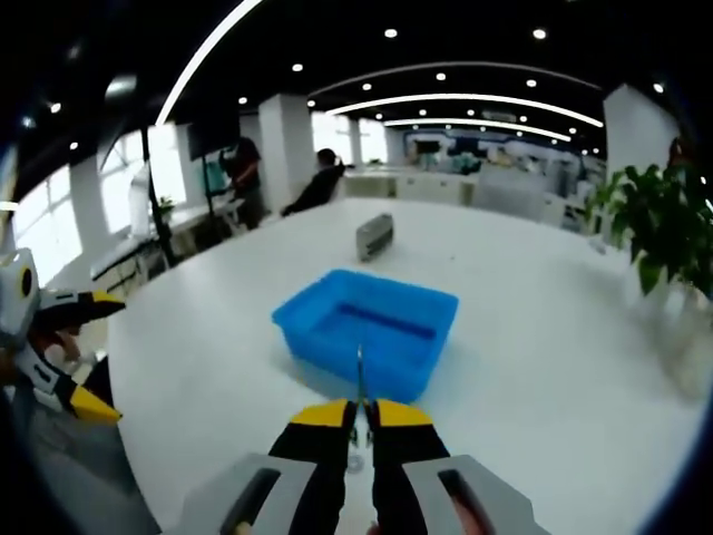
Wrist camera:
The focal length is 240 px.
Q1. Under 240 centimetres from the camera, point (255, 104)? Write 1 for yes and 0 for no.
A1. 0

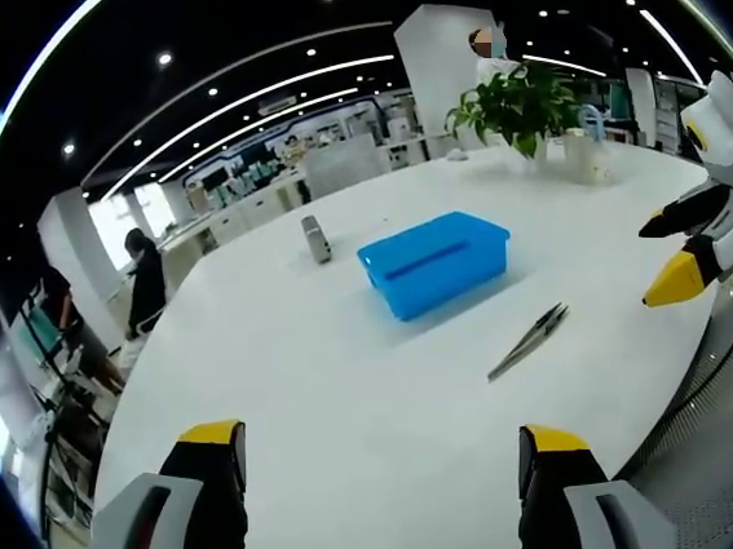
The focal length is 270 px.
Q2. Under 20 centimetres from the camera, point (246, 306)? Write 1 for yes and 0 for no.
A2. 0

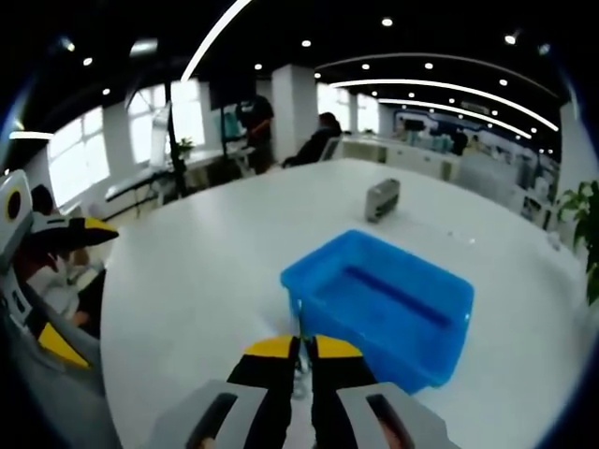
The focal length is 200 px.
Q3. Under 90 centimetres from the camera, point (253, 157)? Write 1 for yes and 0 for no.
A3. 0

